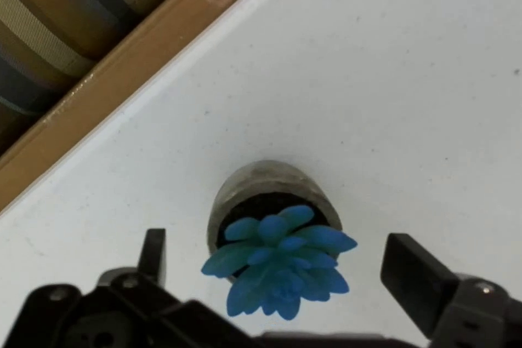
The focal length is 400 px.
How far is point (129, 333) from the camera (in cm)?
11.3
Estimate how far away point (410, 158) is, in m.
0.218
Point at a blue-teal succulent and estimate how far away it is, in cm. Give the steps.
Location: (288, 251)
Edge pixels: (232, 285), (342, 232)
Size in the image = √((342 − 232)² + (285 − 232)²) = 122 px
Actual size ≈ 4.9 cm
Depth = focal length × actual size / size in the image = 400 × 4.9 / 122 = 16.1 cm
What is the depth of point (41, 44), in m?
0.256
